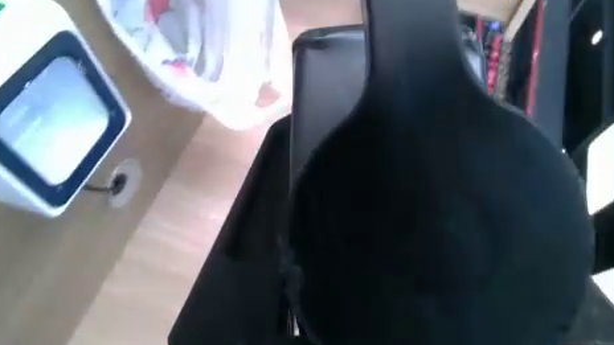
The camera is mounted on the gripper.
Do you have the white shopping bag in sight? (yes/no) Answer: Yes
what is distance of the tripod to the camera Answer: Not found
